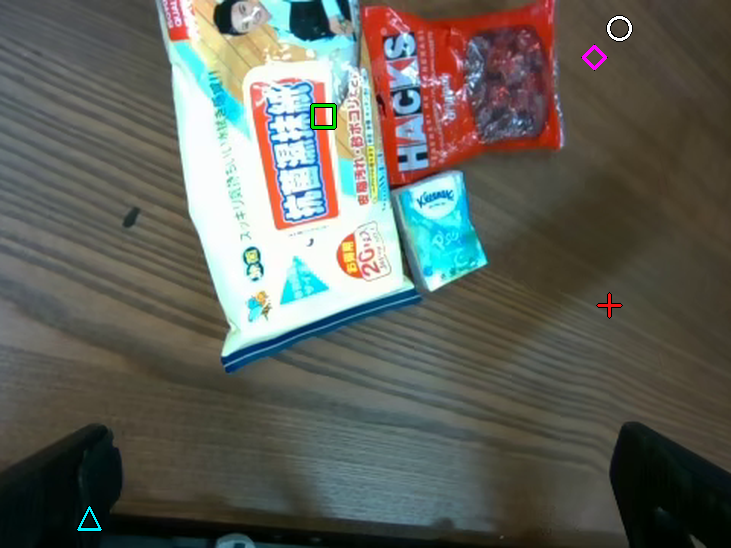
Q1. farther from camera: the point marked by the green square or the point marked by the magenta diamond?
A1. The point marked by the magenta diamond, it's more distant.

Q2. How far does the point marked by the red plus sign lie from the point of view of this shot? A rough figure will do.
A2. The depth is 46 cm.

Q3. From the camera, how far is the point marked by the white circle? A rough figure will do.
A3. The point marked by the white circle sits about 43 cm away.

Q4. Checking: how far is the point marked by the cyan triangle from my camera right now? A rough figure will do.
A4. I'd say 9 cm.

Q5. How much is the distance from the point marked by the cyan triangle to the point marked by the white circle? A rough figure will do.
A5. Approximately 51 cm.

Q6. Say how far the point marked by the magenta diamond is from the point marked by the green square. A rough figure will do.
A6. roughly 28 cm

